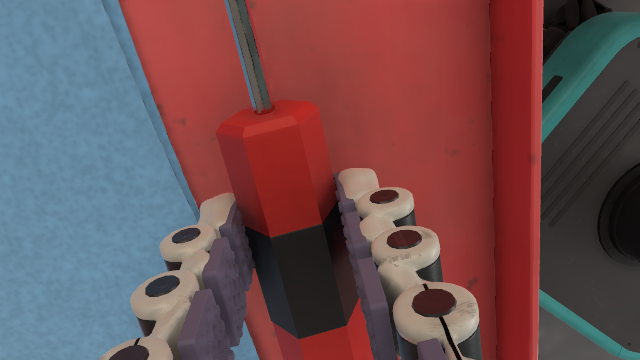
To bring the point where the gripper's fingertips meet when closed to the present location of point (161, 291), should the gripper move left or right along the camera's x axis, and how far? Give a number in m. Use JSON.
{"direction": "left", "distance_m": 0.027}

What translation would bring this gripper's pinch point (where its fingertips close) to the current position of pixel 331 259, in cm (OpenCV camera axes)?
(1.1, 0.5, 0.2)

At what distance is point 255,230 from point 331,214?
23 mm

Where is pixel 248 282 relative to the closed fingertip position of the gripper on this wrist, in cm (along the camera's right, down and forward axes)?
(-1.3, 1.2, 0.1)

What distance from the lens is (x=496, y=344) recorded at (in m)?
0.25

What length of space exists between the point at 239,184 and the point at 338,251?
0.04 m

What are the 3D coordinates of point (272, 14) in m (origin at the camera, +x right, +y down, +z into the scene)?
(-0.017, -0.059, 0.184)

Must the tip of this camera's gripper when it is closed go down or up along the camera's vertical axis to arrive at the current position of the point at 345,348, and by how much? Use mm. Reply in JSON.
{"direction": "down", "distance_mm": 35}

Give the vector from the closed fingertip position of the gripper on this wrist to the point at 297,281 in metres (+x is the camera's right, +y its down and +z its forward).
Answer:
(0.001, 0.012, 0.002)

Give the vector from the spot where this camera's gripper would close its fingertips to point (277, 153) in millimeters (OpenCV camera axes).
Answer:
(-4, -25, -12)

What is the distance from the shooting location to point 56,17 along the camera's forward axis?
170 millimetres

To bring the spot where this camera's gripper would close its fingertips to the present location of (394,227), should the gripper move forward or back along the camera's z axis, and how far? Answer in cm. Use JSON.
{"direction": "back", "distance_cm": 2.2}

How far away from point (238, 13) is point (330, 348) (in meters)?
0.10

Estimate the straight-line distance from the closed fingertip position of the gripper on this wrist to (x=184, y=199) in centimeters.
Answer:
6.8

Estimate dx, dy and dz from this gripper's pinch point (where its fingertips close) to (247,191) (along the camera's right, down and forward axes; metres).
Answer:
(-0.013, -0.015, -0.004)

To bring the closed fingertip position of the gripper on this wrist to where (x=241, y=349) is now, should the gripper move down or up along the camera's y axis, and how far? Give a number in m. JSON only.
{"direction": "down", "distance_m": 0.056}

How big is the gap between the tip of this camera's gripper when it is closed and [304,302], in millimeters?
20

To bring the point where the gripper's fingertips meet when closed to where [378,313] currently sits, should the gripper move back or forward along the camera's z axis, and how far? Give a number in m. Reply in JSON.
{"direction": "back", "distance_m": 0.053}

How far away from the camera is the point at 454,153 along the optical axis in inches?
8.45

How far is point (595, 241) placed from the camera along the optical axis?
85.6 cm
